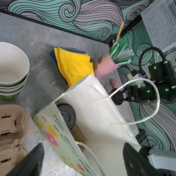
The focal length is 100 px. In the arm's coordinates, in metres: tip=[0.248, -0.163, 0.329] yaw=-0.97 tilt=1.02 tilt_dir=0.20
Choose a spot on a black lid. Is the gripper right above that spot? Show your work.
Black lid: pixel (66, 114)
Where the gripper would land: (31, 142)
Error right in the image ≈ 0.066 m
Error up in the image ≈ 0.073 m
Image right, in the arm's axes = (cos(yaw), sin(yaw)) = (cos(-0.97), sin(-0.97)) = (0.565, -0.825)
Image up, in the arm's axes = (-sin(yaw), cos(yaw)) = (0.825, 0.565)
Move = error right · image right + error up · image up = 0.066 · (0.565, -0.825) + 0.073 · (0.825, 0.565) = (0.098, -0.013) m
Target = tip + move = (0.248, -0.163) + (0.098, -0.013) = (0.346, -0.176) m
Distance to move = √(0.098² + (-0.013)²) = 0.099 m
Lined up (within 0.02 m)? 0.099 ≥ 0.02, so no
